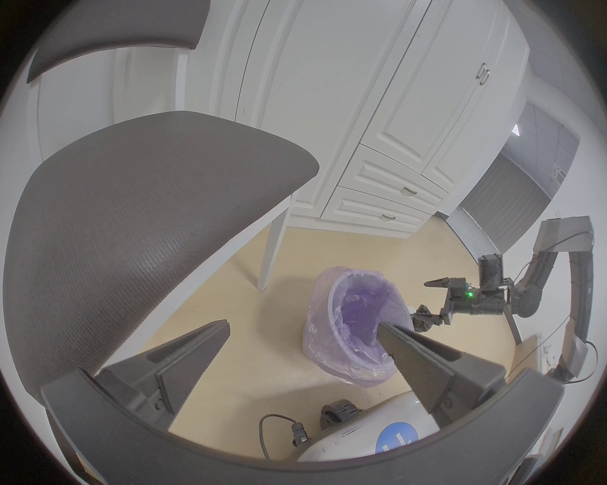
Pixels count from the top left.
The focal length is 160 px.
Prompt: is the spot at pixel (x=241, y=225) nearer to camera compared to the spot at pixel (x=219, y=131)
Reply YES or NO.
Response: YES

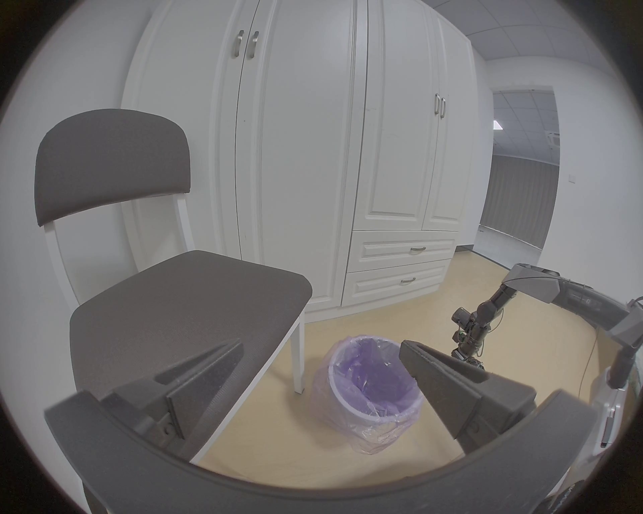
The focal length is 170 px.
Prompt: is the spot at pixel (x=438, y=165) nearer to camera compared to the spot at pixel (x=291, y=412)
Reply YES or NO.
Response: NO

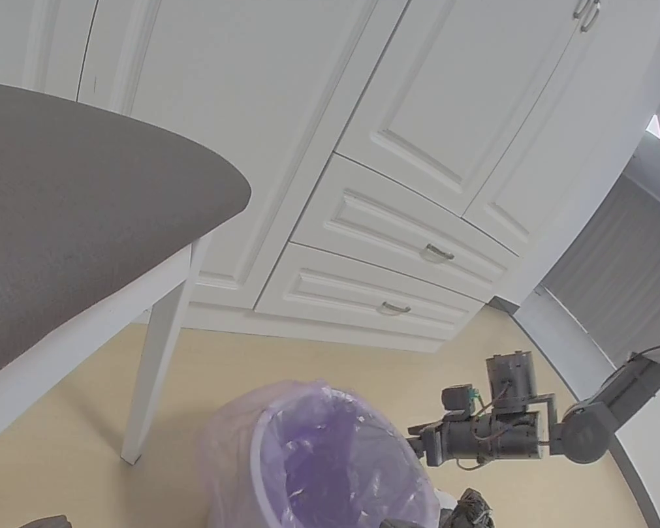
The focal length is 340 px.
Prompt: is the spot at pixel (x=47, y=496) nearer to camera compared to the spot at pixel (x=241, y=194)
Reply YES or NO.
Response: NO

